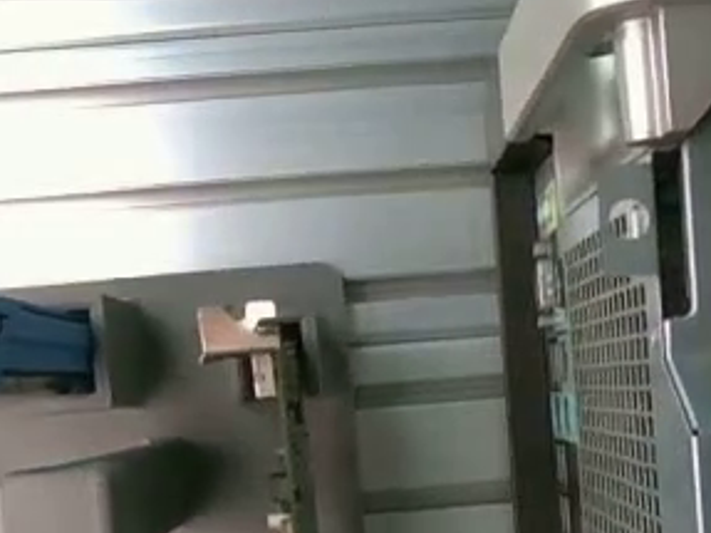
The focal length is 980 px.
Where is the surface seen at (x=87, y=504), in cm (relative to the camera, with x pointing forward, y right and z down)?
(21.6, -6.0, 5.4)

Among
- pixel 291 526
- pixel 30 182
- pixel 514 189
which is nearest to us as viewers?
pixel 291 526

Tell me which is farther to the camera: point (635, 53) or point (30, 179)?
point (30, 179)

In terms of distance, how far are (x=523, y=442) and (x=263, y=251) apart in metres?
0.119

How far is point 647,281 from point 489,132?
15.0 centimetres

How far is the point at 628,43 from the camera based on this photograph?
8.35 inches

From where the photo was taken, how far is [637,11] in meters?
0.208

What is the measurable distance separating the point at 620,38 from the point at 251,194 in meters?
0.185

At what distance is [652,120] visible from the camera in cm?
20.9

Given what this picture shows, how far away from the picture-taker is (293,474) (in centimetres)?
27.7

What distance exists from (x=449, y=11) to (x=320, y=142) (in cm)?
6.8

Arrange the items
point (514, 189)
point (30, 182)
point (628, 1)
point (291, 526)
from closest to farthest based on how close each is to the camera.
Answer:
point (628, 1)
point (291, 526)
point (514, 189)
point (30, 182)

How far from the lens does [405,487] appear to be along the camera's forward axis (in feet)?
1.175

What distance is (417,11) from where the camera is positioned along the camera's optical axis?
377mm

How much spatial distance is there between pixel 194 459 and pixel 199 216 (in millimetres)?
90

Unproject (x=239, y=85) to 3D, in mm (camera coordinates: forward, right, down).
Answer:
(376, -43, -66)

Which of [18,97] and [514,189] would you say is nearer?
[514,189]

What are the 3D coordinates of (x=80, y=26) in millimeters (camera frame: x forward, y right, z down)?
(380, -101, -88)

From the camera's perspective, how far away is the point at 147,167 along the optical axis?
373mm

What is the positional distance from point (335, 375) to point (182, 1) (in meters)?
0.150

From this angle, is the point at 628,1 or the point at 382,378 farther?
the point at 382,378

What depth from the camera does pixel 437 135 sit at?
37.1 centimetres

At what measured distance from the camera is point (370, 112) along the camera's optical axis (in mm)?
373
